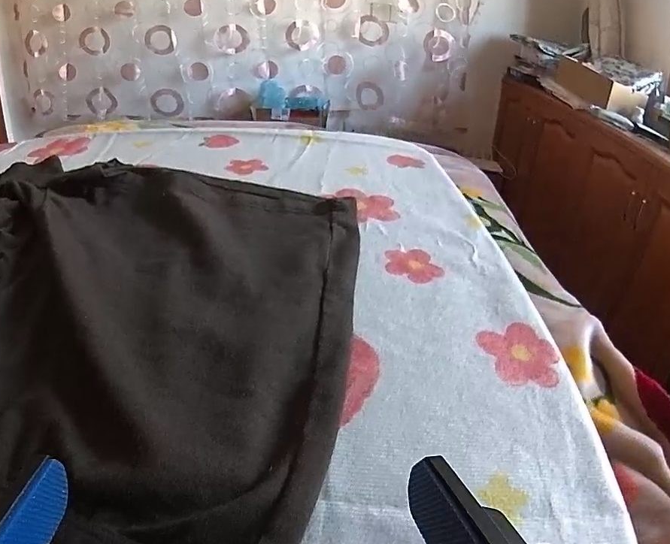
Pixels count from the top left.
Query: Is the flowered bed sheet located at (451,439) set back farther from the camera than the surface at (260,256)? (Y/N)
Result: N
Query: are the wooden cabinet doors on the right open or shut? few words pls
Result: shut
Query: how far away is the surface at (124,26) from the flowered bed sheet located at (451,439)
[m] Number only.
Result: 2.06
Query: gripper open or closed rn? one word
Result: open
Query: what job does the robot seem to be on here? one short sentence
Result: It seems to be handling or folding a dark garment laid out on a bed.
